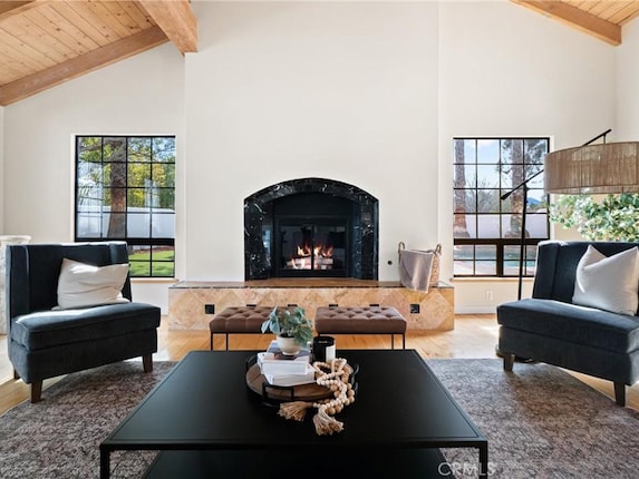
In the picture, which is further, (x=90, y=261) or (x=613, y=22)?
(x=613, y=22)

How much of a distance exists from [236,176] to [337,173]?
1.14m

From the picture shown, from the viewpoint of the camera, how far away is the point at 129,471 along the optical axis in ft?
5.58

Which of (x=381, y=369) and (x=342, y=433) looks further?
(x=381, y=369)

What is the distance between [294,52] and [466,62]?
2.06 meters

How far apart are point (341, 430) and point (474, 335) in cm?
290

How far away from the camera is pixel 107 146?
4809 millimetres

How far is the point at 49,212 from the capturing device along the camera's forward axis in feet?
15.5

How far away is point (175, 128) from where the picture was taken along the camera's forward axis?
4.74 metres

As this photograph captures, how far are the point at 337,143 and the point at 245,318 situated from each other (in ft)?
7.82

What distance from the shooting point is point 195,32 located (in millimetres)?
4358

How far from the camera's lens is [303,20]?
4454 mm

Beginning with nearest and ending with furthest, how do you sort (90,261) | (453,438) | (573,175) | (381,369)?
(453,438)
(381,369)
(573,175)
(90,261)

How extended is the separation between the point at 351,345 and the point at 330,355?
5.50 ft

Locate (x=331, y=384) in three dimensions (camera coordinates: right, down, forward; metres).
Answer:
(0.05, 0.59, 1.59)

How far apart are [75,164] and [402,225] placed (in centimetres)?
396

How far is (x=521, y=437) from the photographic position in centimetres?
197

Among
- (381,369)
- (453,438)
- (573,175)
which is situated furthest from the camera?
(573,175)

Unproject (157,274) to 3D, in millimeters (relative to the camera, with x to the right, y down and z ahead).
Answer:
(-1982, 431, 4862)

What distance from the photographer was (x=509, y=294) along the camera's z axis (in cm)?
479

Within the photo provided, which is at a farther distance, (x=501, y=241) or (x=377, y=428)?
(x=501, y=241)

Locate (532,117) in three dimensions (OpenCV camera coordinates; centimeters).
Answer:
(257, -147, 477)

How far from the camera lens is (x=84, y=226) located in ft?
15.8
